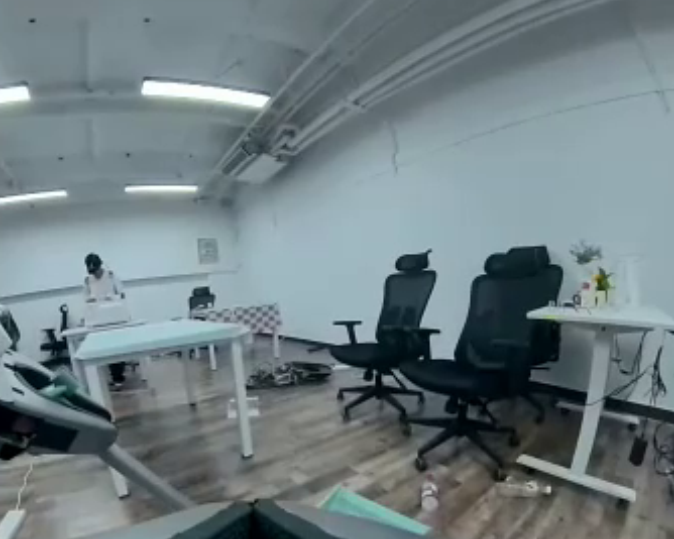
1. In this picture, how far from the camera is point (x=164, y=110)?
3.44m
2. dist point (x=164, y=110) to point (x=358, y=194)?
2.66m
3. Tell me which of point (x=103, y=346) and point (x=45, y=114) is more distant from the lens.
point (x=45, y=114)
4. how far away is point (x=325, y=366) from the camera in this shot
3.08m
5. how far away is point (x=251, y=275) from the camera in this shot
6.22m
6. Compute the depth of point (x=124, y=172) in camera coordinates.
4.69m
